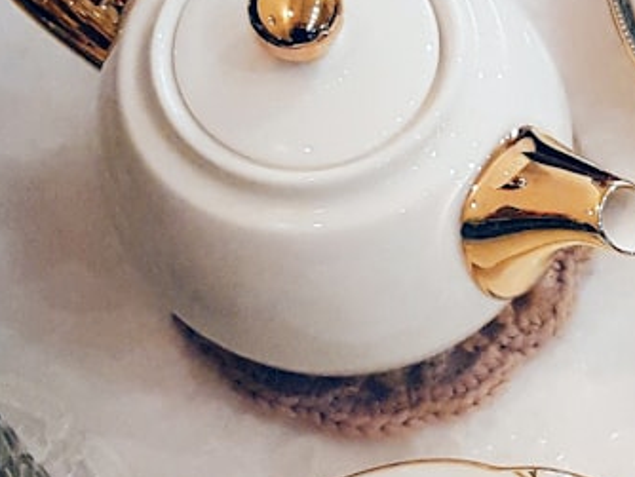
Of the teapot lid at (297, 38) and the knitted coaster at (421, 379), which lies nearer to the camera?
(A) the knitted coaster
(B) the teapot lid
(B) the teapot lid
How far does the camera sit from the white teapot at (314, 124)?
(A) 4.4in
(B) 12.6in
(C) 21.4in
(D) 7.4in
(C) 21.4in
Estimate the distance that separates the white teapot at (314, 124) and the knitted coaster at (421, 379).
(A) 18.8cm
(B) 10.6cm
(B) 10.6cm
